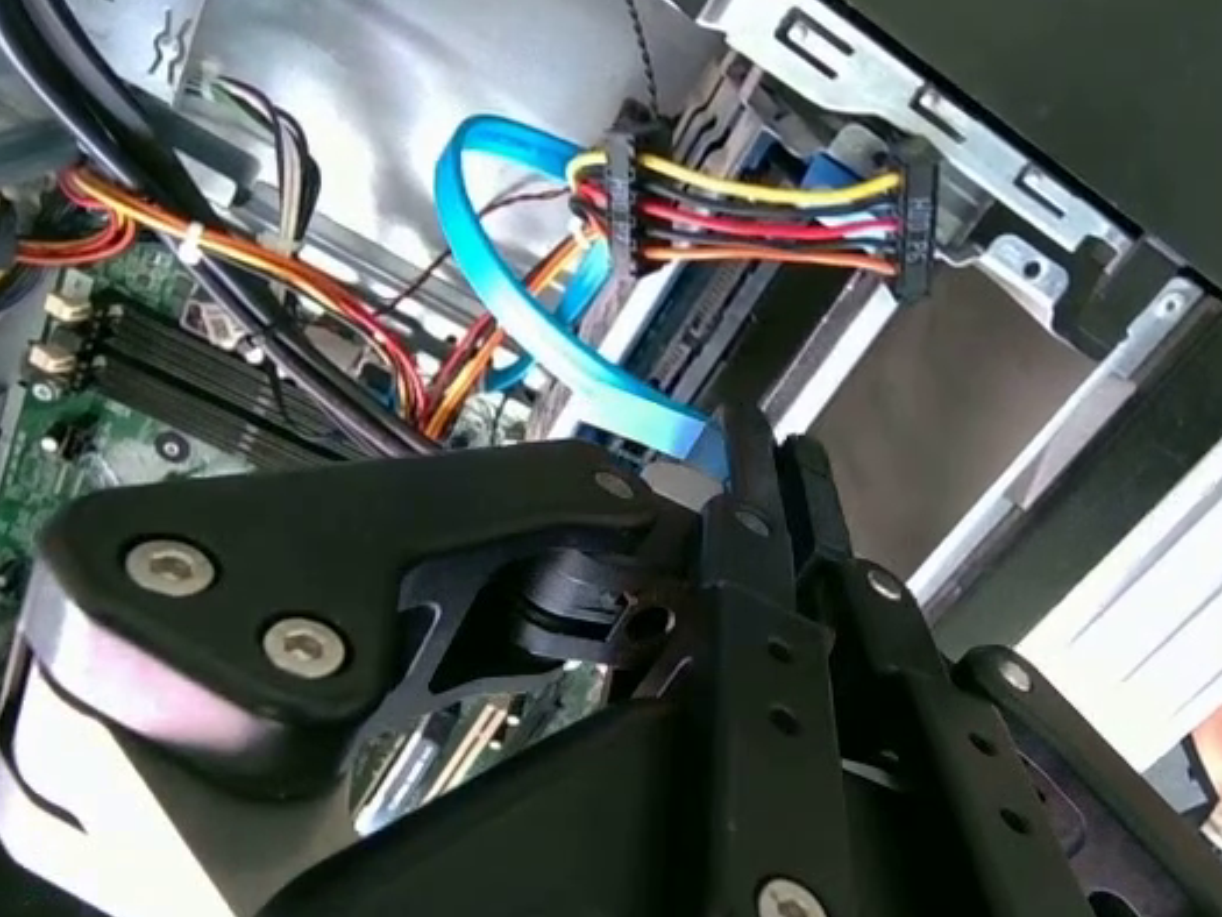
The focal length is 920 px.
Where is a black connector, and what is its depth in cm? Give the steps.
Location: (918, 161)
Opposite edges: (917, 138), (917, 299)
Size in pixels = 299 − 138 = 161 px
Physical size ≈ 2.5 cm
Depth = focal length × physical size ÷ size in pixels = 920 × 2.5 ÷ 161 = 14.3 cm
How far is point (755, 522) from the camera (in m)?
0.119
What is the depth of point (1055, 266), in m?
0.169
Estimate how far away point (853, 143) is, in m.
0.157
